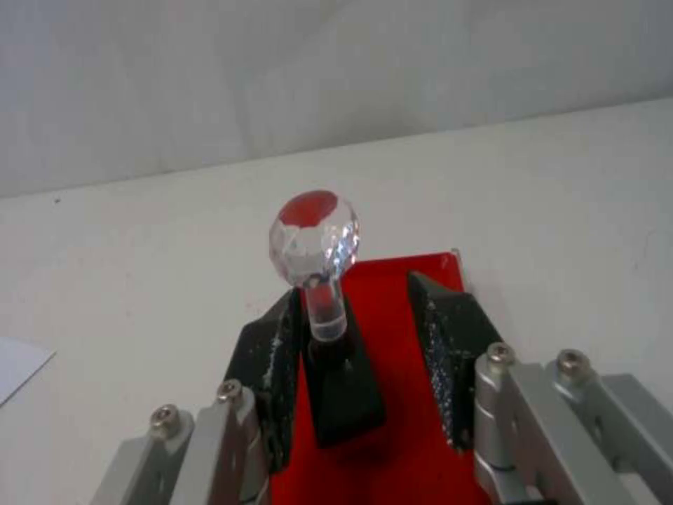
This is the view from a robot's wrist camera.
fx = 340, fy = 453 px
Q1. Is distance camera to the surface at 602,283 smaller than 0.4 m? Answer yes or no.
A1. yes

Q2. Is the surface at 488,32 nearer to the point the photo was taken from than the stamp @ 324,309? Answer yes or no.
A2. no

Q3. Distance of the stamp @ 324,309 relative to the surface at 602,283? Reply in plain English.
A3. Straight line: 0.162 m.

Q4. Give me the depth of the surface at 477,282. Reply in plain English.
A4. Maybe 0.200 m.

